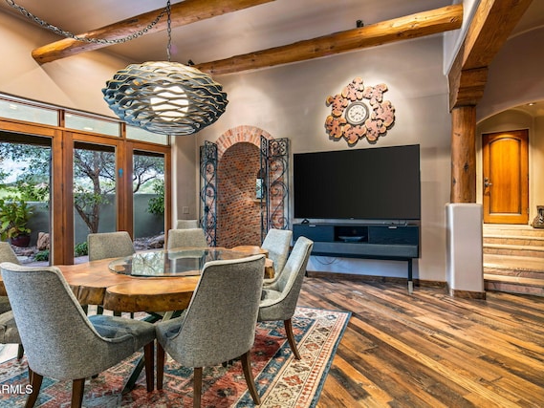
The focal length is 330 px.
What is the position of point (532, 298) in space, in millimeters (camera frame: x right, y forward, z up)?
(3087, 3889, -1124)

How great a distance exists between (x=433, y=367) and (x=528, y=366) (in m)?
0.67

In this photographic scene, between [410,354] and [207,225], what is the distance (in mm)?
4151

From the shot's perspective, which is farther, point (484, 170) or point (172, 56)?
point (484, 170)

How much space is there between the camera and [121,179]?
199 inches

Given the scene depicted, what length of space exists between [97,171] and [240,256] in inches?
124

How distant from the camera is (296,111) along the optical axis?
526 cm

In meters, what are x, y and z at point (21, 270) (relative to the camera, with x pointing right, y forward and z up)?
(-1.10, 1.42, -0.29)

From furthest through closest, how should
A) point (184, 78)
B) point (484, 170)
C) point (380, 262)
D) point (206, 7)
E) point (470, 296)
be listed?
point (484, 170) > point (380, 262) > point (470, 296) > point (206, 7) > point (184, 78)

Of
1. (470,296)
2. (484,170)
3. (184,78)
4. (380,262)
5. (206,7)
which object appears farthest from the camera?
(484,170)

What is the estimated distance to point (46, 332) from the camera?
1.48 metres

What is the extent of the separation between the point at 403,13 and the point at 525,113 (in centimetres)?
417

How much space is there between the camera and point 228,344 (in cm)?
168

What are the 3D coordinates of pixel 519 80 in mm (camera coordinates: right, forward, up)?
(3247, 4295, 1618)

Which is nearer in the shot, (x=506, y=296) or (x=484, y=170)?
(x=506, y=296)

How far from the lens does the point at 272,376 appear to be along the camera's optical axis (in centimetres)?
218

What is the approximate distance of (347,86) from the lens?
4.93 m

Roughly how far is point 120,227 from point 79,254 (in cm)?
69

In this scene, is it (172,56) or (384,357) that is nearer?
(384,357)

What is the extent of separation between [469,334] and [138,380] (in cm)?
273

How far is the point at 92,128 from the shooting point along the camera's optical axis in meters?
4.68

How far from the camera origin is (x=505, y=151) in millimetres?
6575

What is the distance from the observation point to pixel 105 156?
487 cm
